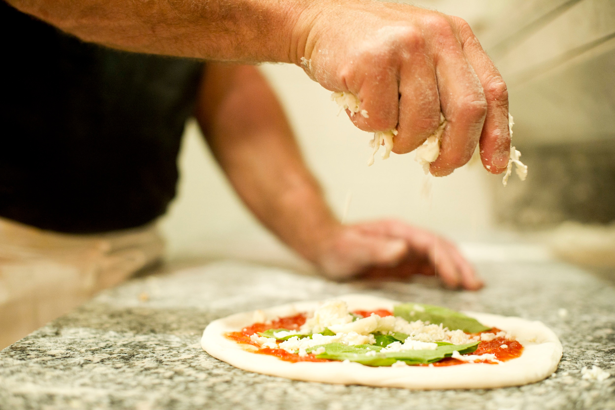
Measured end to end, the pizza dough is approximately 25.5 centimetres.
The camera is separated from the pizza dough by 41.6 centimetres.
